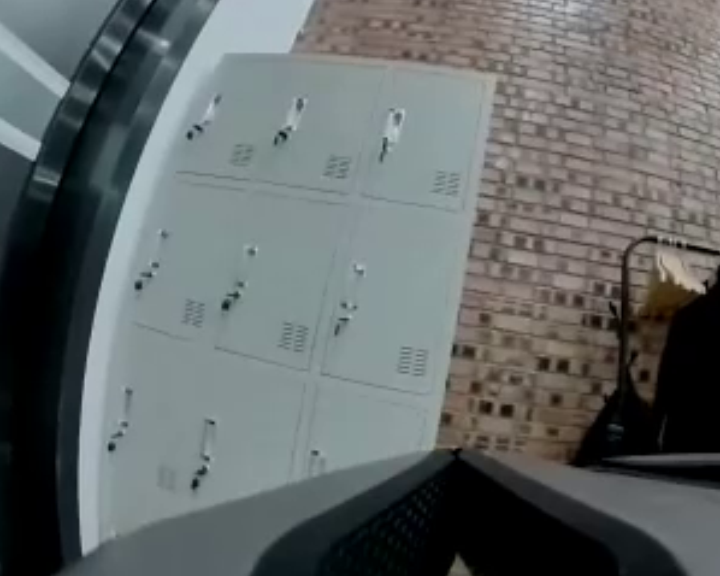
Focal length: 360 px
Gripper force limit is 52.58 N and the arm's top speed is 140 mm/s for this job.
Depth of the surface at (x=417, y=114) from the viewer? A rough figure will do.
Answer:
0.92 m
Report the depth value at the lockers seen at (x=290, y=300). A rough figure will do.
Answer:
0.90 m
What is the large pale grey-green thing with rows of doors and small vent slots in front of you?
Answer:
A bank of lockers
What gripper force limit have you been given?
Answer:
My gripper force limit is 52.58 N.
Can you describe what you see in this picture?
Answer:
I see a tilted view of a pale grey-green bank of lockers with keys hanging from their doors, next to a floor or wall covered in small brownish tiles, with dark gripper parts along the bottom.
